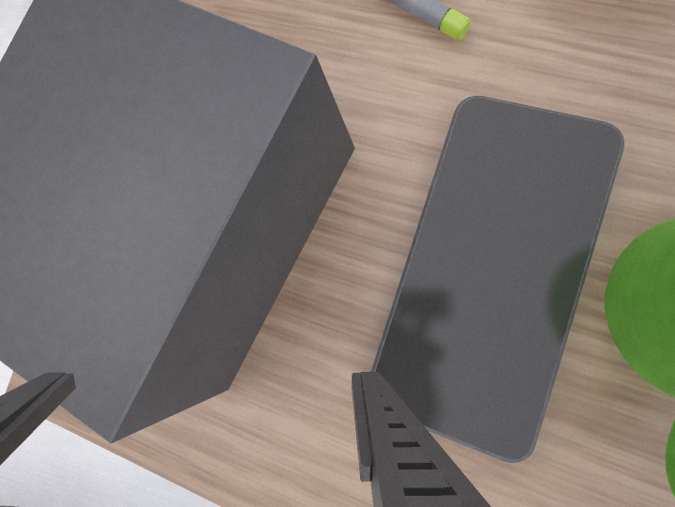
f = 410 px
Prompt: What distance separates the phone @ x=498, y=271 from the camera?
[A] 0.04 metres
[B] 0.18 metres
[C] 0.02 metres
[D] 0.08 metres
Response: B

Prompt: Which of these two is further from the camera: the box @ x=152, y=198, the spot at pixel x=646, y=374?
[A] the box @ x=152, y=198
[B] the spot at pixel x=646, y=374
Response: B

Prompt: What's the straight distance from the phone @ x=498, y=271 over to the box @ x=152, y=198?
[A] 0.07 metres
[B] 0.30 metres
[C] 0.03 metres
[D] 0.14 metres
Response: D

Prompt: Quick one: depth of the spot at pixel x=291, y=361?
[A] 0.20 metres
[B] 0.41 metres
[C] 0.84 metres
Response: A

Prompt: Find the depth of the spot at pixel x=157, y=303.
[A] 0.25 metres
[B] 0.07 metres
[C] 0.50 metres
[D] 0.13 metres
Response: D

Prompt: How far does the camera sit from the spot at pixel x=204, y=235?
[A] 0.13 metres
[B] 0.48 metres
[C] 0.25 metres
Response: A

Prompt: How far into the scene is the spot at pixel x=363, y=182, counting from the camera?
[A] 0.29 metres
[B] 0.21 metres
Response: B

